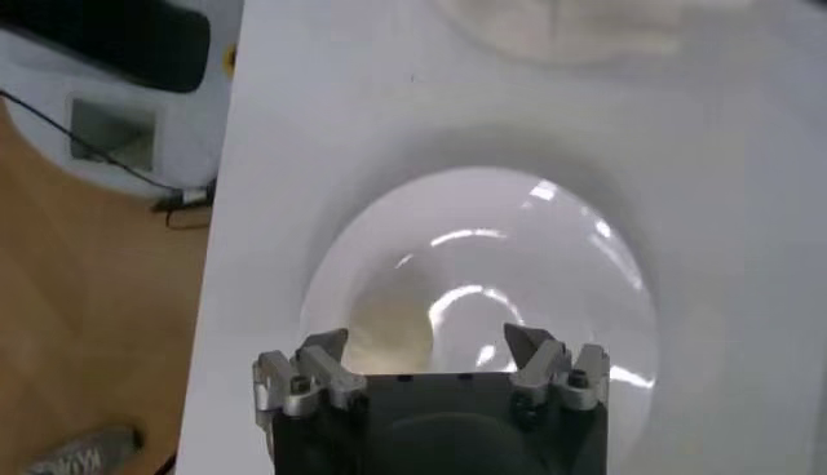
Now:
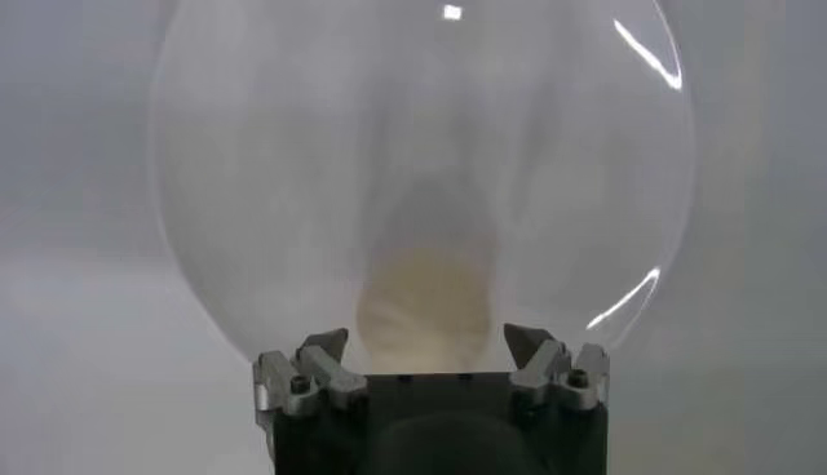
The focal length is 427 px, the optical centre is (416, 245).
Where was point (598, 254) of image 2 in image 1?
hidden
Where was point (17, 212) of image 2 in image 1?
[208, 354]
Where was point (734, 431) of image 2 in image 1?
out of view
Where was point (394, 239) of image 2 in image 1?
hidden
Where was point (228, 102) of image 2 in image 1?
[344, 303]
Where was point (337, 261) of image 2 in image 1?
hidden
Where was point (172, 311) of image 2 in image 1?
hidden
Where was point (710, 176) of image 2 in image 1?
[674, 375]
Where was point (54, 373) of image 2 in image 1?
[210, 458]
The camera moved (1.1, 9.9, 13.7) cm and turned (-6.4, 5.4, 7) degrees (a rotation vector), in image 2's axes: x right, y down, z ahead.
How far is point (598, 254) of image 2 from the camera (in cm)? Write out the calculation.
In image 1: hidden, so can't triangulate
Depth ~ 28.7 cm
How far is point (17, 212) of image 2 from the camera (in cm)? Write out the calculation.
In image 1: (208, 354)
Lens distortion: small
Without the rotation = (208, 354) rotated by (6.4, -5.4, -7) degrees = (175, 336)
Shift in x = 175 - 17 = 158 px
Pixels from centre = 175 - 416 = -241 px
Depth = (focal length * move right - pixels from centre * move ahead) / shift = (427 * 1.1 - (-241) * 13.7) / 158 = (469.7 - (-3301.7)) / 158 = 3771.4 / 158 = 23.9 cm
